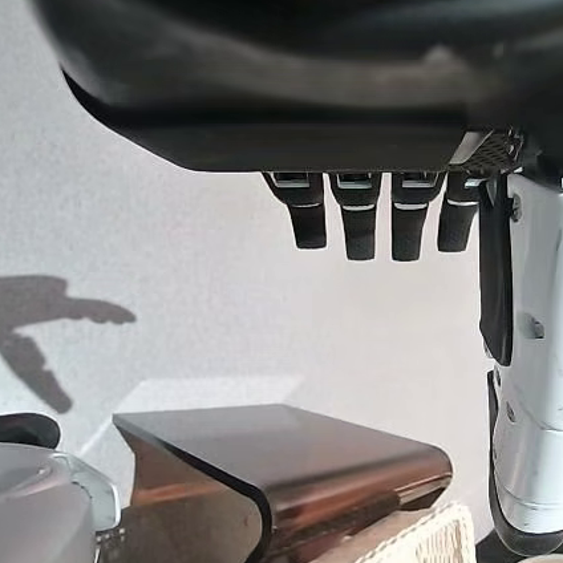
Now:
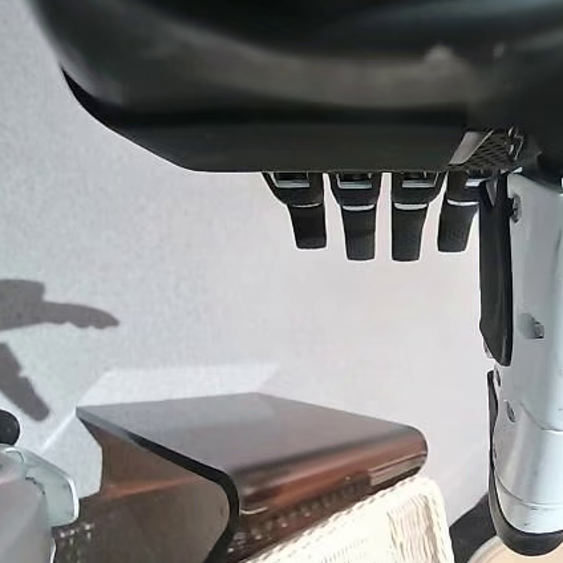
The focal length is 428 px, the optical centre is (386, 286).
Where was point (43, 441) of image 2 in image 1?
[81, 446]
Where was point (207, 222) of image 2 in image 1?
[240, 237]
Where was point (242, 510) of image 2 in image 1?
[274, 526]
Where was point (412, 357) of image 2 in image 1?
[434, 373]
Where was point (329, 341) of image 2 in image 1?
[354, 355]
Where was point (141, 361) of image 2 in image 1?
[174, 371]
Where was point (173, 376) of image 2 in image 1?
[203, 386]
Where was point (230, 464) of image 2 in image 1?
[261, 478]
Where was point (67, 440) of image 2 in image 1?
[103, 446]
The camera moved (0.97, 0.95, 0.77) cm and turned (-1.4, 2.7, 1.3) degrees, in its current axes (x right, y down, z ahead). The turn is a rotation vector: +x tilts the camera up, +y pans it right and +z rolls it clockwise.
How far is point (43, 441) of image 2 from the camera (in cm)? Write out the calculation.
In image 1: (81, 446)
Lens distortion: small
Corrected for the turn = (81, 446) rotated by (1.4, -2.7, -1.3) degrees = (56, 447)
Parallax in x = 56 - 43 = 13 px
Pixels from centre = 56 - 386 = -330 px
Depth = (focal length * move right - pixels from centre * move ahead) / parallax = (428 * 0.97 - (-330) * 0.77) / 13 = (415.16 - (-254.1)) / 13 = 669.26 / 13 = 51.5 cm
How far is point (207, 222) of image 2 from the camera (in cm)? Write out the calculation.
In image 1: (240, 237)
Lens distortion: small
Corrected for the turn = (240, 237) rotated by (1.4, -2.7, -1.3) degrees = (215, 229)
Parallax in x = 215 - 207 = 8 px, too small to triangulate
Depth by eye: about 68.9 cm
